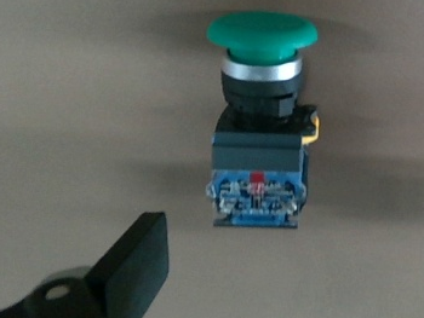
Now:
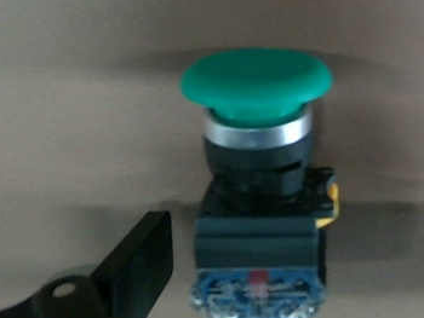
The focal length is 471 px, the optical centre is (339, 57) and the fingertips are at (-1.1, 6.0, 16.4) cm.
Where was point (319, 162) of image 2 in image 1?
[305, 102]
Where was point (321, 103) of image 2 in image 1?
[309, 61]
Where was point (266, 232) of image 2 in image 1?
[265, 144]
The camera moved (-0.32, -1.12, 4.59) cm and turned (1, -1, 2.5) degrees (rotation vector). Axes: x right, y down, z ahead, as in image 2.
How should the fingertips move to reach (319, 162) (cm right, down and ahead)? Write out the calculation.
In image 1: (305, 102)
Lens distortion: small
Without the rotation = (305, 102) rotated by (-1, 1, -2.5) degrees = (315, 112)
Disparity in y = 112 - 162 = -50 px
Pixels from centre = 112 - 57 = 55 px
Depth = (focal length * move down - pixels from centre * move ahead) / disparity = (471 * (-1.12) - 55 * 4.59) / (-50) = (-527.52 - 252.45) / (-50) = -779.97 / (-50) = 15.6 cm
Right of the camera = (x - centre x) * depth / focal length = (319 - 339) * 15.6 / 471 = -0.7 cm
Down from the camera = (y - centre y) * depth / focal length = (162 - 57) * 15.6 / 471 = 3.5 cm
Offset = (right, down, depth) - fingertips = (-0.7, 3.5, 15.6) - (-1.1, 6.0, 16.4) = (0.4, -2.5, -0.8) cm
Between the fingers? no
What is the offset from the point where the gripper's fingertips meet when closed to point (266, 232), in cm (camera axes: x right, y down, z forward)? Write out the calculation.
In image 1: (265, 144)
Lens distortion: small
Without the rotation = (265, 144) rotated by (-1, 1, -2.5) degrees = (277, 155)
Disparity in y = 155 - 232 = -77 px
Pixels from centre = 155 - 57 = 98 px
Depth = (focal length * move down - pixels from centre * move ahead) / disparity = (471 * (-1.12) - 98 * 4.59) / (-77) = (-527.52 - 449.82) / (-77) = -977.34 / (-77) = 12.7 cm
Right of the camera = (x - centre x) * depth / focal length = (266 - 339) * 12.7 / 471 = -2.0 cm
Down from the camera = (y - centre y) * depth / focal length = (232 - 57) * 12.7 / 471 = 4.7 cm
Offset = (right, down, depth) - fingertips = (-2.0, 4.7, 12.7) - (-1.1, 6.0, 16.4) = (-0.9, -1.3, -3.7) cm
Between the fingers? maybe
